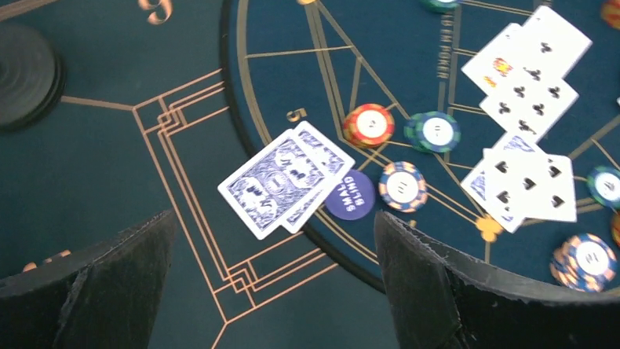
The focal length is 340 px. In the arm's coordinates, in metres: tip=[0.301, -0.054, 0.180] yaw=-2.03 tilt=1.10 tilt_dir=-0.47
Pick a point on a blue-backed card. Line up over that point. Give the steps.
Blue-backed card: at (512, 142)
Spot straight below the gripper: (278, 236)
Offset right in the image: about 0.231 m
Offset up in the image: about 0.092 m
Image right, in the arm's axes = (cos(yaw), sin(yaw)) = (cos(-2.03), sin(-2.03)) = (-0.443, -0.896)
Image up, in the arm's axes = (-sin(yaw), cos(yaw)) = (0.896, -0.443)
Move = offset right * image right + offset up * image up = 0.231 * (-0.443, -0.896) + 0.092 * (0.896, -0.443) = (-0.020, -0.248) m
Target = tip + move = (0.301, -0.054) + (-0.020, -0.248) = (0.281, -0.302) m
Distance to move = sqrt((-0.020)^2 + (-0.248)^2) = 0.249 m
Lined up to begin with (within 0.02 m)? 0.249 >= 0.02, so no
